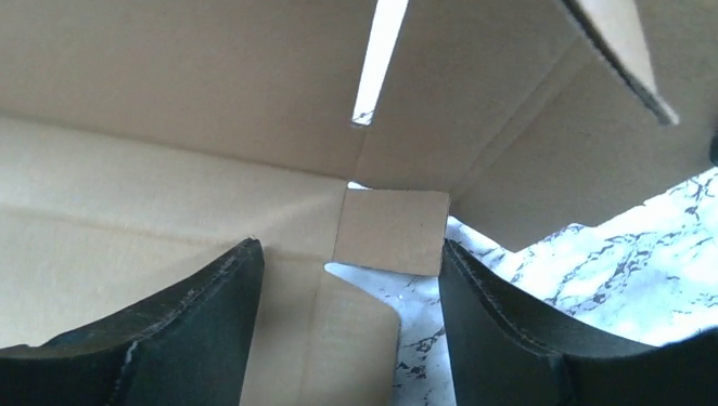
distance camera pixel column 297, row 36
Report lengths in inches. 3.6 inches
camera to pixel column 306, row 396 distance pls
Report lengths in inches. 5.8 inches
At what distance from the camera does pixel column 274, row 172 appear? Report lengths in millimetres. 160 millimetres
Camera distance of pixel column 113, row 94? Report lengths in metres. 0.131 metres
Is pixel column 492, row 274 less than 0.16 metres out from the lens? yes
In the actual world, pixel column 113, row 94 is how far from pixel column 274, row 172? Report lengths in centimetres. 5.3 centimetres
